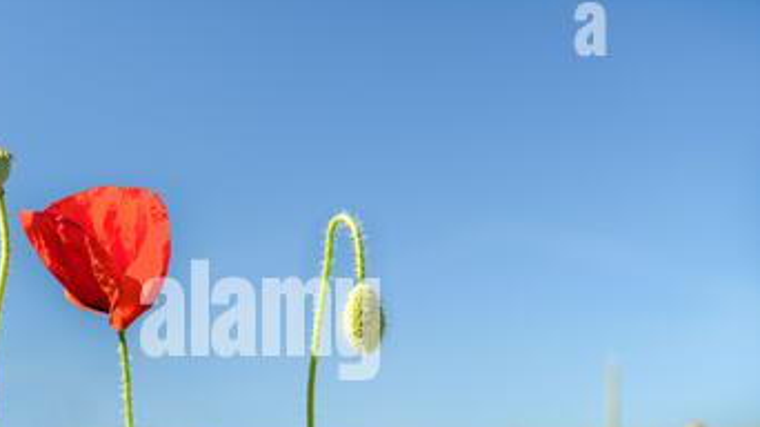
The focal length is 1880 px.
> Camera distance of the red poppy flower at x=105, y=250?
511 millimeters
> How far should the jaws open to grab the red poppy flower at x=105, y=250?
43 millimeters
